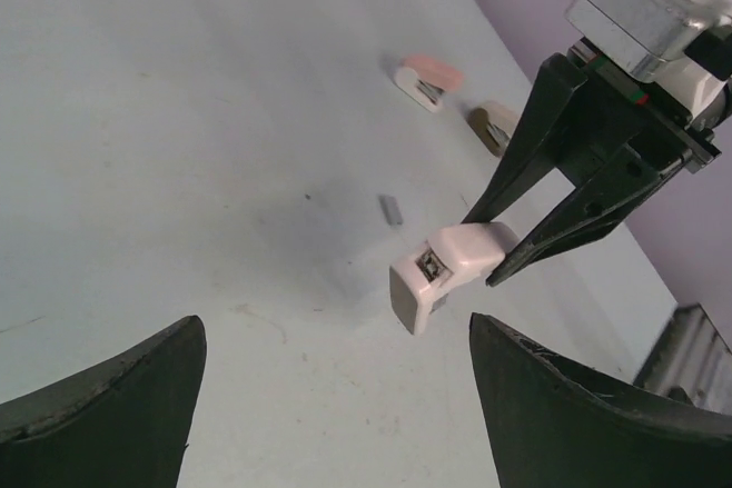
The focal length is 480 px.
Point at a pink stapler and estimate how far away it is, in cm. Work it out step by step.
Position in the image: (428, 78)
Edge pixels: (405, 60), (445, 92)
Span in pixels = √((445 − 405)² + (92 − 60)²) = 51 px
True span ≈ 5.6 cm
Distance from the camera = focal length × true span / span in pixels = 480 × 5.6 / 51 = 52.7 cm
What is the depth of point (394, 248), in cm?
41.1
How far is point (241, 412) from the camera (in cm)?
28.4
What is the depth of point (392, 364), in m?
0.360
